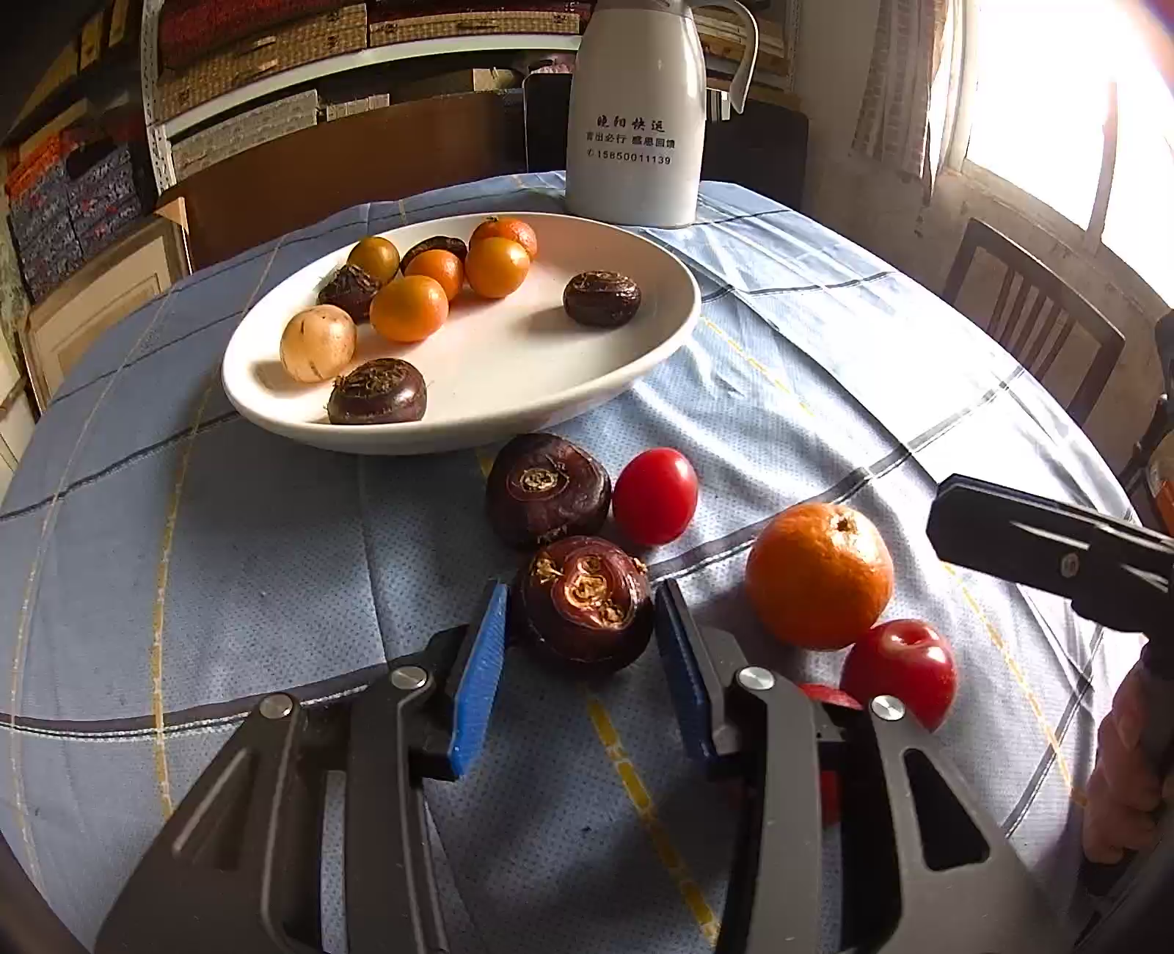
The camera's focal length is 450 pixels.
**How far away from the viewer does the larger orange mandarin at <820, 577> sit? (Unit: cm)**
10.6 cm.

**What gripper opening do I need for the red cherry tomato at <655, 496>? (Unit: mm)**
29 mm.

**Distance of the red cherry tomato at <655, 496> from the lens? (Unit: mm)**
137 mm.

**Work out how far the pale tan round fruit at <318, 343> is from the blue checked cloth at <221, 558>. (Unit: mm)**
106 mm.

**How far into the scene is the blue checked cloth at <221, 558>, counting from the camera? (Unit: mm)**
138 mm.

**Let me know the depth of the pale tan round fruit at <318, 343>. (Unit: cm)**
17.8 cm.

